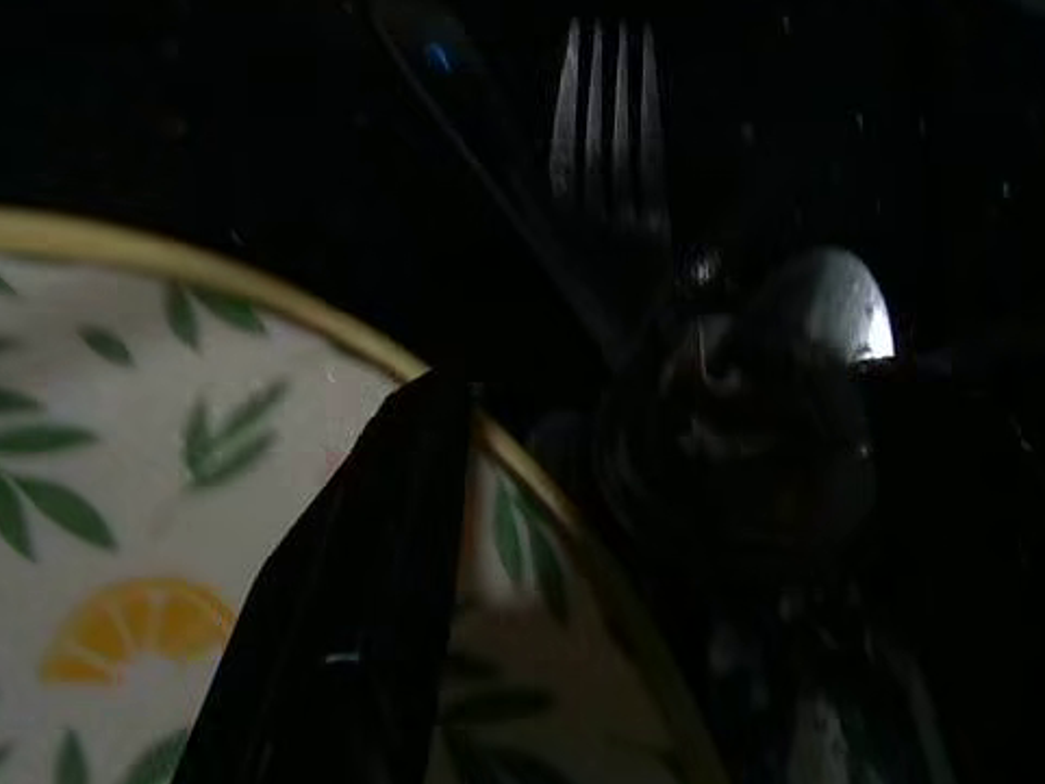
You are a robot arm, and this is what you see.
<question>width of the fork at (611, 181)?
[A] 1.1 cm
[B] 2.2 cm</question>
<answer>B</answer>
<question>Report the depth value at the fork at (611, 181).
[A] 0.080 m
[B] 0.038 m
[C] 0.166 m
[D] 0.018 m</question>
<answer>C</answer>
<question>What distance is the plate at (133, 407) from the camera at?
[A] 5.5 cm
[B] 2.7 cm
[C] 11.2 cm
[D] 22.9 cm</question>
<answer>C</answer>
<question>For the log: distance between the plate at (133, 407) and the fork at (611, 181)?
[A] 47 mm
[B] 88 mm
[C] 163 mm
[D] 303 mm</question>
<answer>B</answer>
